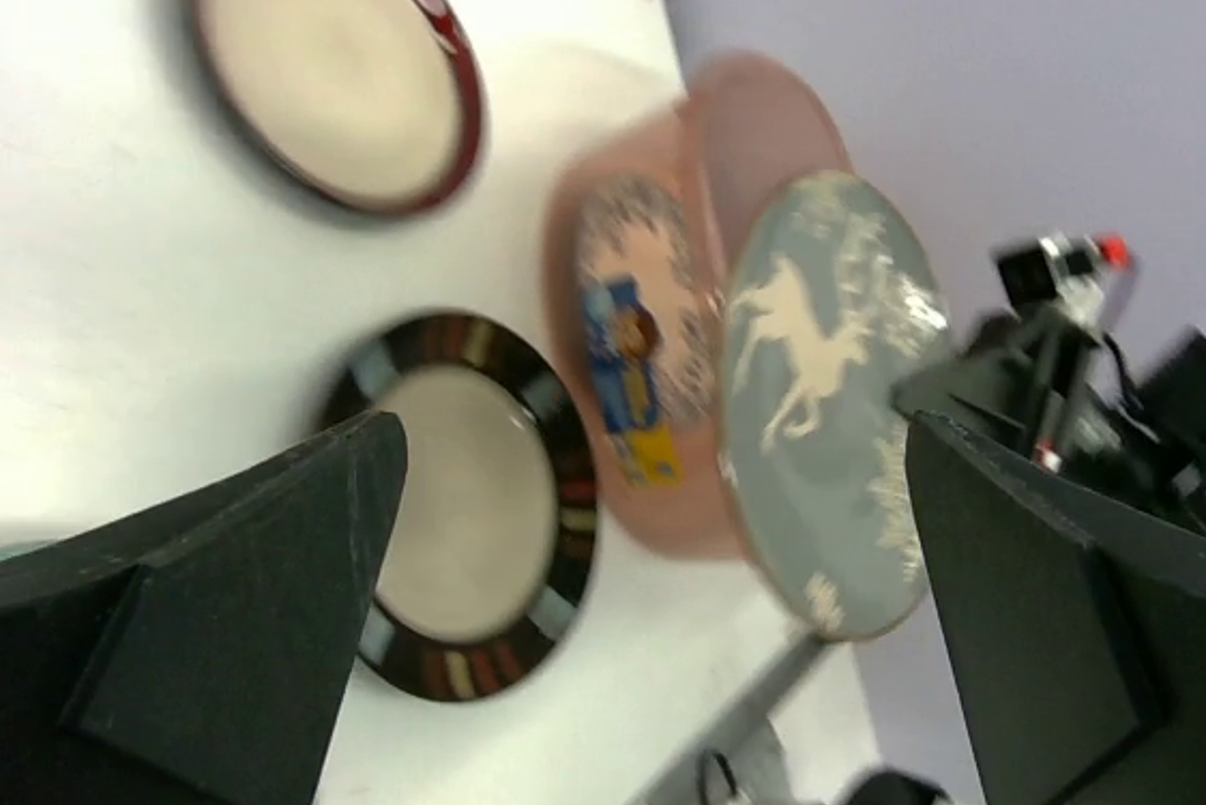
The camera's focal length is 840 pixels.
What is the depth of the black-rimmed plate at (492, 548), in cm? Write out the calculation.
True span ≈ 21.4 cm
Edge pixels: (436, 314), (498, 689)
Span in pixels = √((498 - 436)² + (689 - 314)²) = 380 px
Depth = focal length · true span / span in pixels = 840 · 21.4 / 380 = 47.3 cm
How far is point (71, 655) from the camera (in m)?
0.069
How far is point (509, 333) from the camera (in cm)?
53.4
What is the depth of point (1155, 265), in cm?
73.5
